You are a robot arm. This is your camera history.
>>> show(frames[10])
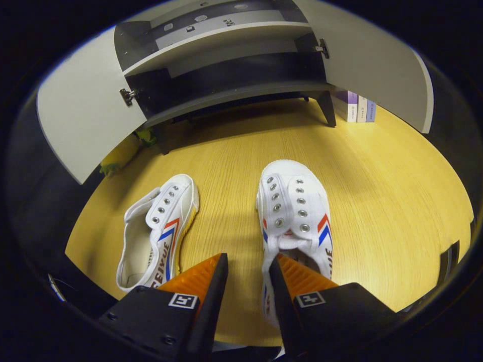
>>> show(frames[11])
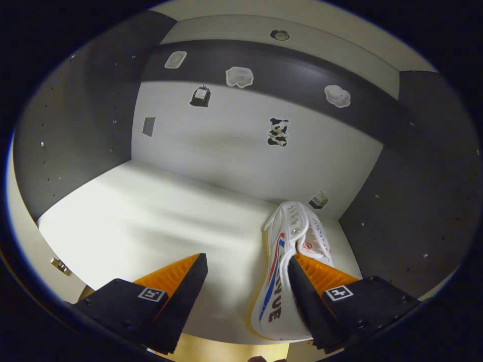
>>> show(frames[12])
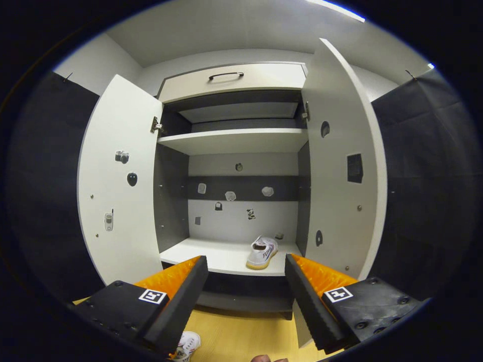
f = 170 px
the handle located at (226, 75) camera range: 42.1 centimetres
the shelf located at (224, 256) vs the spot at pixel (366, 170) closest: the spot at pixel (366, 170)
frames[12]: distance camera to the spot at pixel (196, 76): 43.2 centimetres
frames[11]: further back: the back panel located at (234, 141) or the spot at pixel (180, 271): the back panel located at (234, 141)
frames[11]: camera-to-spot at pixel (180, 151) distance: 28.6 centimetres
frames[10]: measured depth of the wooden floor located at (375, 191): 19.7 centimetres
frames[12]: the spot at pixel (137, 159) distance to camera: 37.2 centimetres
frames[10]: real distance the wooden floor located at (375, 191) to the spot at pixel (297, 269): 20.6 centimetres
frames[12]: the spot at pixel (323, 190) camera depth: 31.1 centimetres
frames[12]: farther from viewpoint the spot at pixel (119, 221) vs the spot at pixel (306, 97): the spot at pixel (306, 97)
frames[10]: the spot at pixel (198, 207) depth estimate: 25.0 centimetres
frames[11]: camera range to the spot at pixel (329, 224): 27.1 centimetres
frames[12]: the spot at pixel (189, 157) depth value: 74.0 centimetres
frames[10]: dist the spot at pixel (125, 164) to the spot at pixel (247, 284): 59.7 centimetres
